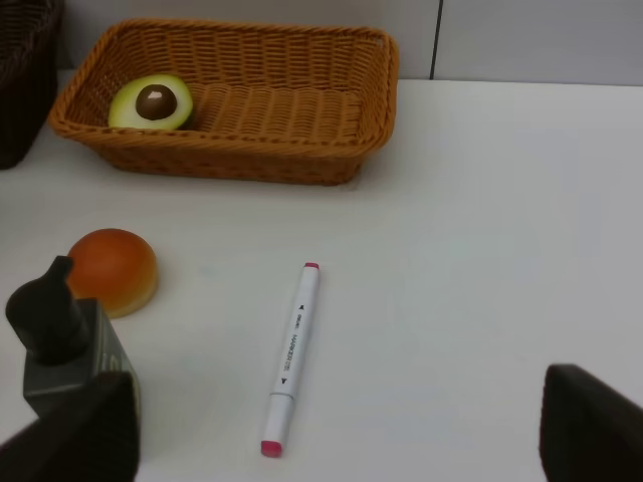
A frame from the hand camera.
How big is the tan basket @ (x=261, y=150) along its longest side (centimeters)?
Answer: 29.9 centimeters
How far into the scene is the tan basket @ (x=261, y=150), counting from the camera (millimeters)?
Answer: 494 millimeters
